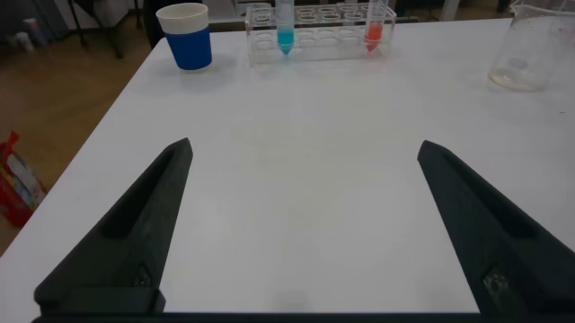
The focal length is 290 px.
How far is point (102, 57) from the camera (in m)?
2.317
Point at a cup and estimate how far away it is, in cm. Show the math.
Location: (182, 18)
Edges: (166, 38), (208, 35)
Size in the image = √((208 - 166)² + (38 - 35)²) = 42 px
Physical size ≈ 6.4 cm
Distance from the camera = focal length · physical size / size in the image = 290 · 6.4 / 42 = 44.2 cm
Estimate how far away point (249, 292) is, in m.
0.223
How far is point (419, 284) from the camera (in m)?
0.222
